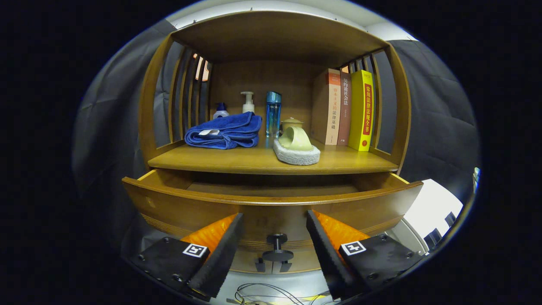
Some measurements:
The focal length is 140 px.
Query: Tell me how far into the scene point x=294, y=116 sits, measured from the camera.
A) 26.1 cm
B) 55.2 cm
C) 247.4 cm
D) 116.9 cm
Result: B) 55.2 cm
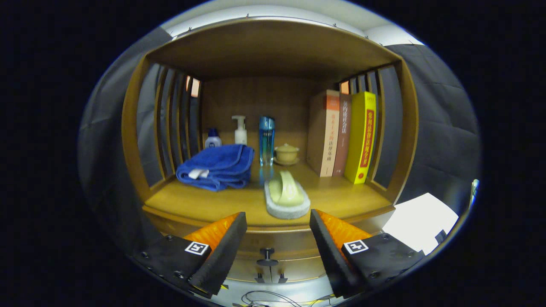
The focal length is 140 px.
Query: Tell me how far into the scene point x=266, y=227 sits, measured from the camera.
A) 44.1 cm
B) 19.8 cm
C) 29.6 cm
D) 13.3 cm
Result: B) 19.8 cm
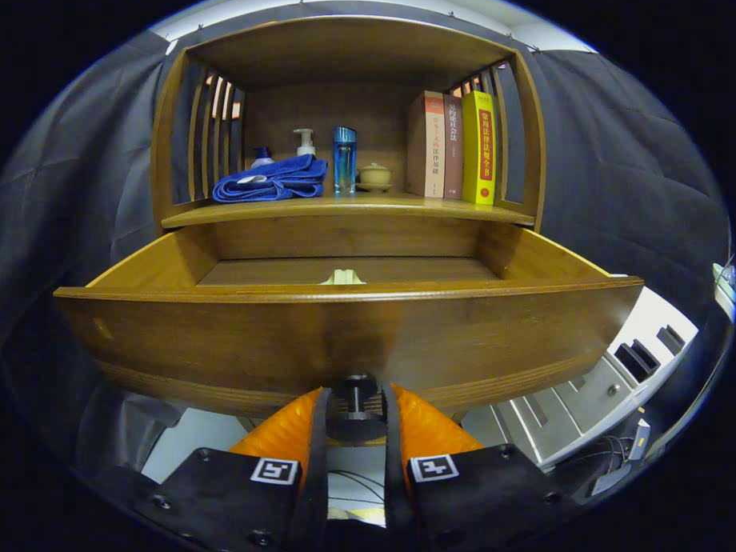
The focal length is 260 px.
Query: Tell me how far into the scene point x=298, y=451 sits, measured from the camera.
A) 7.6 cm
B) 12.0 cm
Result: A) 7.6 cm
